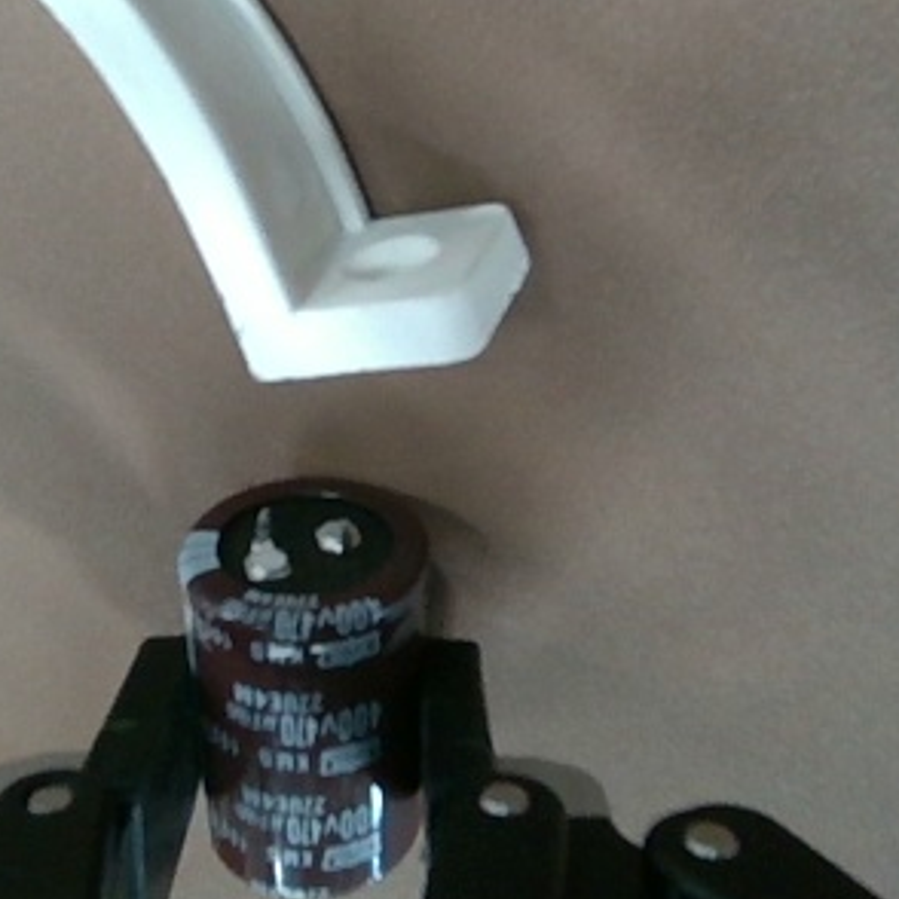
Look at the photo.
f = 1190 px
Operator: Does the dark-brown white-lettered electrolytic capacitor measure over 5.1 cm across?
Robot: no
Operator: Regarding the picture, is the white curved clamp down or up from the dark-brown white-lettered electrolytic capacitor?
Robot: up
Operator: Which way should someone move the dark-brown white-lettered electrolytic capacitor so it appears centred left-to-right in the photo, with the camera unchanged?
Robot: right
